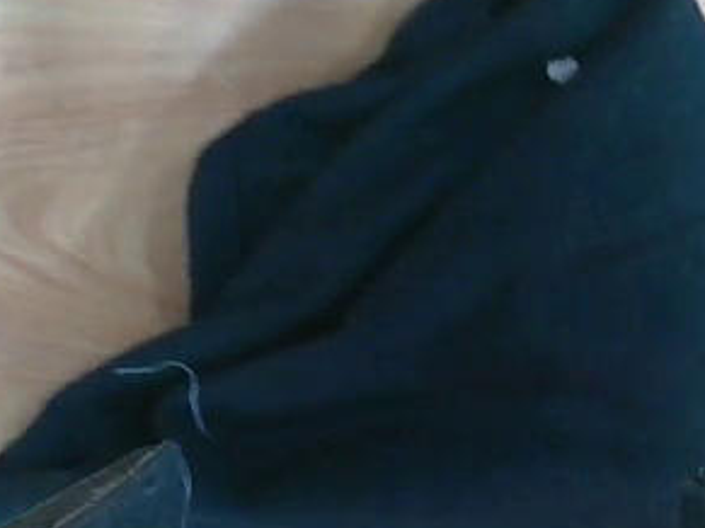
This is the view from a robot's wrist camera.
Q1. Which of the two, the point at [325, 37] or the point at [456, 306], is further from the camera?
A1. the point at [325, 37]

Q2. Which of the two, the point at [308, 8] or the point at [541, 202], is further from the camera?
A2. the point at [308, 8]

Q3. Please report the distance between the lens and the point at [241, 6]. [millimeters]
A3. 188 millimetres

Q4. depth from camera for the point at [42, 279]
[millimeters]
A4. 191 millimetres

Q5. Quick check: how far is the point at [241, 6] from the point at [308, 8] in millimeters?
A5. 13 millimetres

